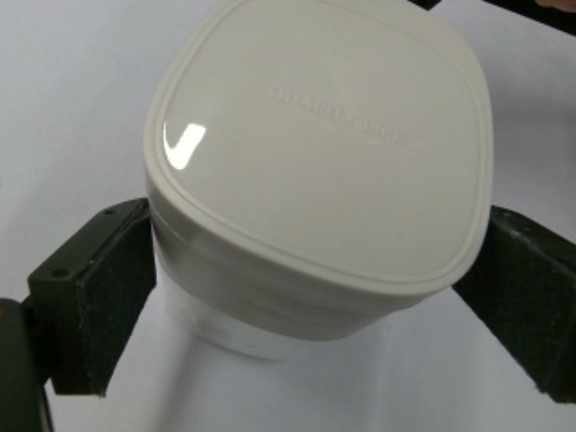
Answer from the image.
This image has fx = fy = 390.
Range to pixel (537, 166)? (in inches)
It's about 10 in away.
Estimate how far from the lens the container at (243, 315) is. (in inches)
3 in, roughly.
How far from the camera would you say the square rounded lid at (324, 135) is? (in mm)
About 70 mm from the camera.
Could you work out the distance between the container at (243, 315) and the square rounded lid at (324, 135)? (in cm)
Roughly 4 cm.
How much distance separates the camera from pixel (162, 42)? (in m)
About 0.23 m.
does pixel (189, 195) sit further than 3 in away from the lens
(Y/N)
N
